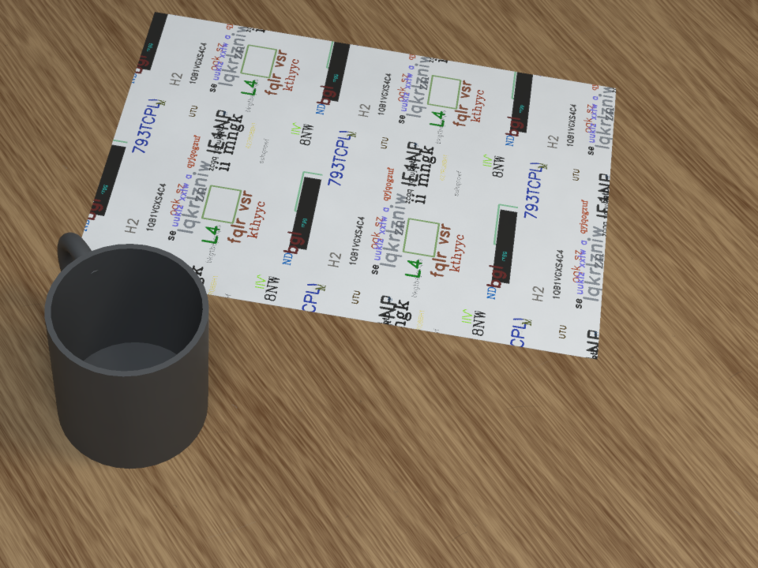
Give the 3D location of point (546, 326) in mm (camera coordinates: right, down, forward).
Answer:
(94, 24, 893)

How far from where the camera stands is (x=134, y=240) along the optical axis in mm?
903

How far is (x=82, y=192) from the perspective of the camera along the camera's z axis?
920mm

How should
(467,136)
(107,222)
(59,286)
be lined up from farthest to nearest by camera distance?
(467,136) → (107,222) → (59,286)

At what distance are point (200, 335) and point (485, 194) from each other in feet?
0.815

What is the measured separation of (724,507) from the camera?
0.835m

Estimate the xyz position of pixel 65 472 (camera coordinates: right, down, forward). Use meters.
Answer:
(-0.160, 0.096, 0.812)

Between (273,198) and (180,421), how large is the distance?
18.1cm

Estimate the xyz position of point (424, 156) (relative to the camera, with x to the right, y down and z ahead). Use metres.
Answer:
(0.027, -0.077, 0.960)

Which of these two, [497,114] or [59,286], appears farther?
[497,114]

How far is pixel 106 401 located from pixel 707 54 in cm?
48.3

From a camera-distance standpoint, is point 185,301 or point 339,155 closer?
point 185,301

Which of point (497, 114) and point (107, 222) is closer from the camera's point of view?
point (107, 222)

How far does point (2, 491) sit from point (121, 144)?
0.238m

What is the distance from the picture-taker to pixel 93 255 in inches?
30.96

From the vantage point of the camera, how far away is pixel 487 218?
935mm

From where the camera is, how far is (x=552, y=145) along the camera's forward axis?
38.36 inches

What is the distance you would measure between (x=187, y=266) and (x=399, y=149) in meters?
0.217

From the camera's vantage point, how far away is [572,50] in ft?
3.364

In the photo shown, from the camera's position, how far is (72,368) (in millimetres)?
755

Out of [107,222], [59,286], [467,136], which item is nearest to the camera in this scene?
[59,286]

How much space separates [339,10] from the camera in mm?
1027

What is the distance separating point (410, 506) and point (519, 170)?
24.2 centimetres
